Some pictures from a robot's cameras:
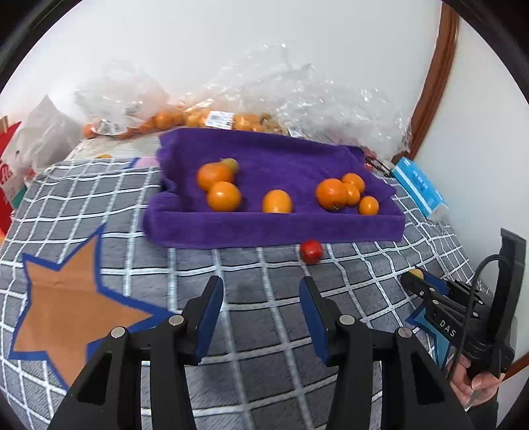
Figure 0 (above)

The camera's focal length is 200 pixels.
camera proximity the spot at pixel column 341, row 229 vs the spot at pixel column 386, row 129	spot at pixel column 341, row 229
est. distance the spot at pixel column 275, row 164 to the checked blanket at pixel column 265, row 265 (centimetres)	19.4
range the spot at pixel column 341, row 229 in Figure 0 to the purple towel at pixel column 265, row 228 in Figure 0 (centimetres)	9.2
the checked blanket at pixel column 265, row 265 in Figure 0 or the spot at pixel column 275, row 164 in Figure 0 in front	checked blanket at pixel column 265, row 265 in Figure 0
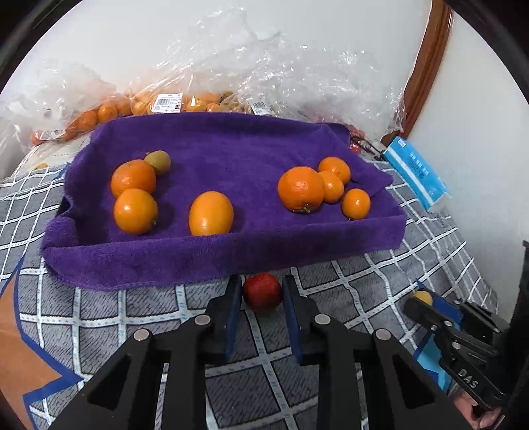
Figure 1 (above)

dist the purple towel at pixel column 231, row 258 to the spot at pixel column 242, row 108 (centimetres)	27.8
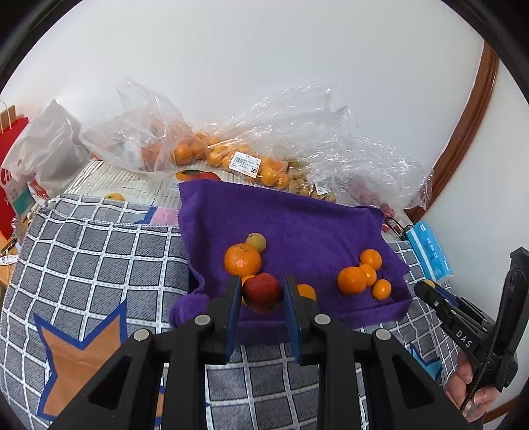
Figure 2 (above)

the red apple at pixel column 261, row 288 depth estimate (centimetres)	11.3
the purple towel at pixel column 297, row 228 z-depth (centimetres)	32.4
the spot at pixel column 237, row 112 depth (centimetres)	36.9
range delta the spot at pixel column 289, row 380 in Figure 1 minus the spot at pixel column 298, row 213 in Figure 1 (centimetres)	-8.9
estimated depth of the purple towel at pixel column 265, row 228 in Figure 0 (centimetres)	18.6
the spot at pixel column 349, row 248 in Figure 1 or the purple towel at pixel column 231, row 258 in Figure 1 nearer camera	purple towel at pixel column 231, row 258 in Figure 1
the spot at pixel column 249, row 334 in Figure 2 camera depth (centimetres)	16.7
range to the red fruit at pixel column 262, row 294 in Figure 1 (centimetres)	11.1
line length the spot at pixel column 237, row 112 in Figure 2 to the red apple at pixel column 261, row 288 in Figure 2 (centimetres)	38.1
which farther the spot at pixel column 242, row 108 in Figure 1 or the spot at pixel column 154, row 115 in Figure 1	spot at pixel column 242, row 108 in Figure 1
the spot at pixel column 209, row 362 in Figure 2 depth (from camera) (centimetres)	6.5
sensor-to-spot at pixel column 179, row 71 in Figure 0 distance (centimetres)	33.5
